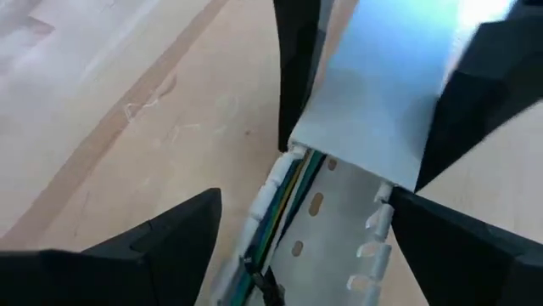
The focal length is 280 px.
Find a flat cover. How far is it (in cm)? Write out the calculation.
Pixel: (383, 93)
Opposite edges: (334, 52), (438, 97)
Size in the image = sqrt((438 - 334)^2 + (97 - 52)^2) = 113 px
True size: about 4.7 cm
Distance = focal length * true size / size in the image = 280 * 4.7 / 113 = 11.6 cm
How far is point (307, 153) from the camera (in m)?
0.108
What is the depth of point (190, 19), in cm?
19.5
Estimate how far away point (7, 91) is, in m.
0.162
